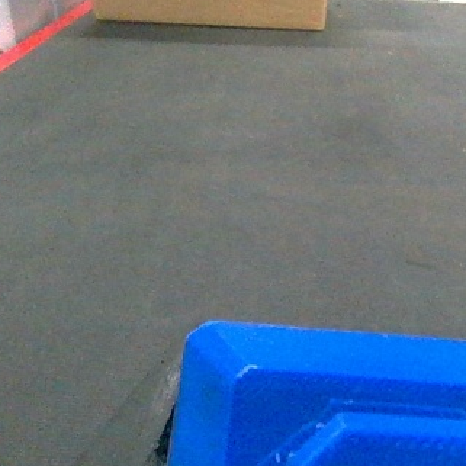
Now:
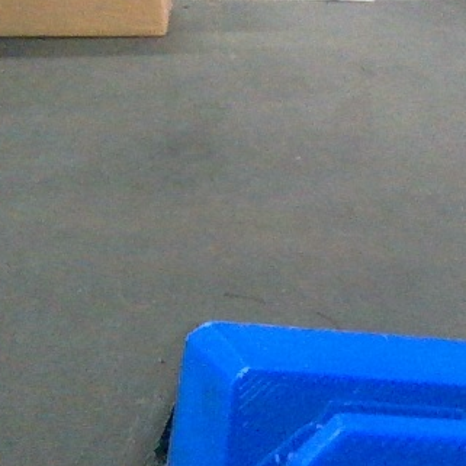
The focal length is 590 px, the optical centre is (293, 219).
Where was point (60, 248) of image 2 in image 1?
[255, 208]
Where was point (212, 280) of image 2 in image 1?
[394, 249]
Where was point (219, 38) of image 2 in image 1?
[375, 35]
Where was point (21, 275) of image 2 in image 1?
[225, 226]
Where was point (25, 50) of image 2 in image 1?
[199, 36]
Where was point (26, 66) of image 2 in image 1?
[203, 50]
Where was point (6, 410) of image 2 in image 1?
hidden
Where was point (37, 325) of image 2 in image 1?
[244, 268]
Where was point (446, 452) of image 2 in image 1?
on the gripper
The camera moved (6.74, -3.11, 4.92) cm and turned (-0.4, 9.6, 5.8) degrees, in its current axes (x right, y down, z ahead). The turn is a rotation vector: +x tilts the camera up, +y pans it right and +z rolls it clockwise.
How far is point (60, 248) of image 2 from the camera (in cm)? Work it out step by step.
In image 1: (255, 208)
Lens distortion: small
With the camera's turn undone = (255, 208) rotated by (0.4, -9.6, -5.8) degrees = (153, 213)
Shift in x = 153 - 60 = 93 px
Pixels from centre = 153 - 293 = -140 px
Depth = (focal length × move right - pixels from centre × move ahead) / shift = (590 × 6.74 - (-140) × 4.92) / 93 = (3976.6 - (-688.8)) / 93 = 4665.4 / 93 = 50.2 cm
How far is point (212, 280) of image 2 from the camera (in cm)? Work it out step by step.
In image 1: (394, 249)
Lens distortion: small
With the camera's turn undone = (394, 249) rotated by (0.4, -9.6, -5.8) degrees = (297, 239)
Shift in x = 297 - 212 = 85 px
Pixels from centre = 297 - 293 = 4 px
Depth = (focal length × move right - pixels from centre × move ahead) / shift = (590 × 6.74 - 4 × 4.92) / 85 = (3976.6 - 19.68) / 85 = 3956.92 / 85 = 46.6 cm
